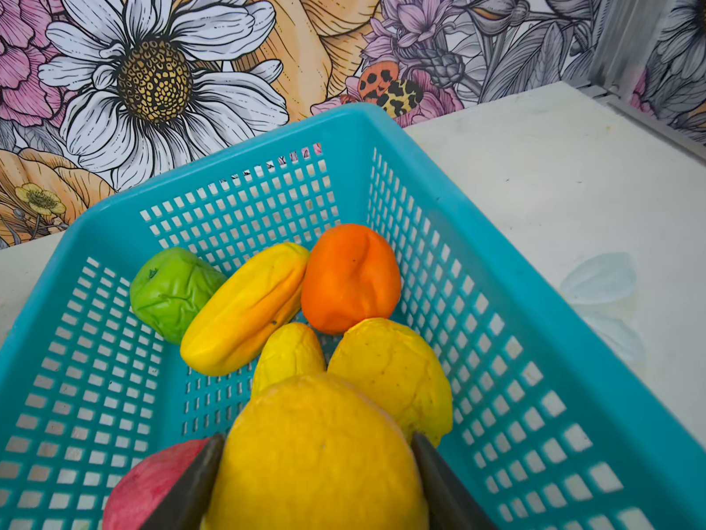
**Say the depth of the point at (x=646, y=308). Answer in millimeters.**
The camera is 216 millimeters from the point at (x=646, y=308).

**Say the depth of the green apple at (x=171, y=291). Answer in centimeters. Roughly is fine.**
21 centimeters, roughly.

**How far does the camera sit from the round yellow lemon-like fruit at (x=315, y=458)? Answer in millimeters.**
Looks like 67 millimeters.

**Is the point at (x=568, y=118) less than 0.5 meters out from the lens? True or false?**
true

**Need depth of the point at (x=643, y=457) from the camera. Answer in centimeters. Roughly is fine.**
Looks like 8 centimeters.

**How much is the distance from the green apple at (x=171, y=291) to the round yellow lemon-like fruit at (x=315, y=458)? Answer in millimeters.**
The distance is about 191 millimeters.

